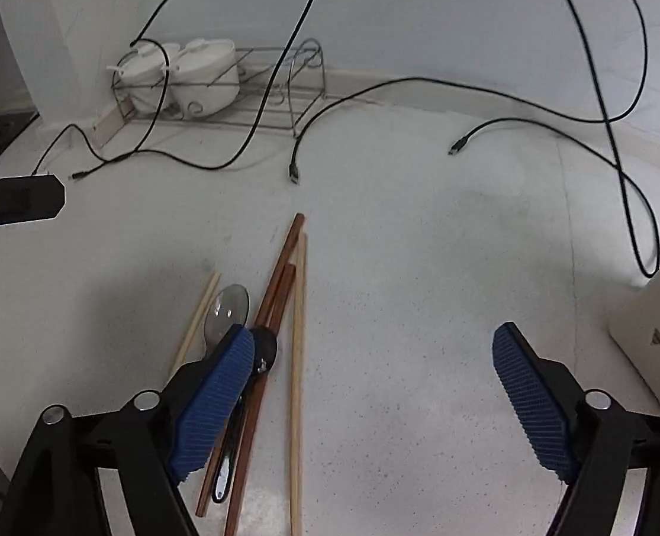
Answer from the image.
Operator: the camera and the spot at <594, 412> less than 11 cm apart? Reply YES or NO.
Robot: YES
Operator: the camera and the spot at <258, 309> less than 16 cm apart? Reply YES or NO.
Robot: NO
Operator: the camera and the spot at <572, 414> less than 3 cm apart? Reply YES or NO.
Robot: NO
